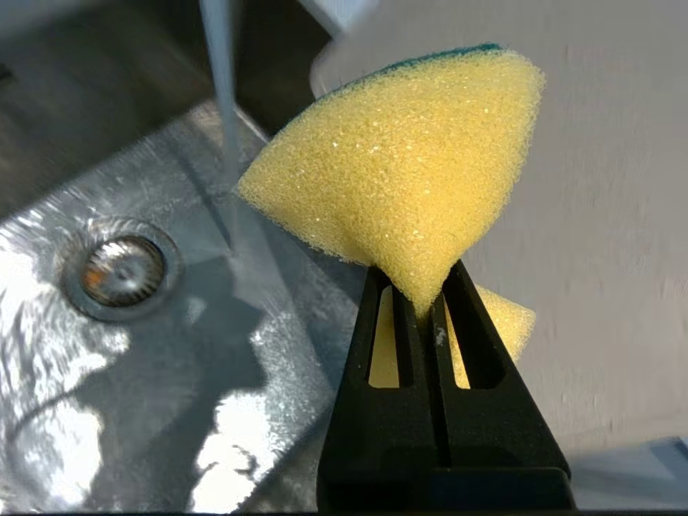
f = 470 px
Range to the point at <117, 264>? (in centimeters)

48.1 cm

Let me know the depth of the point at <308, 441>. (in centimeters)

47.9 cm

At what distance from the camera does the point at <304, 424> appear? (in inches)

19.0 in

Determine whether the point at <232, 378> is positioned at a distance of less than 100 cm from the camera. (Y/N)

Y

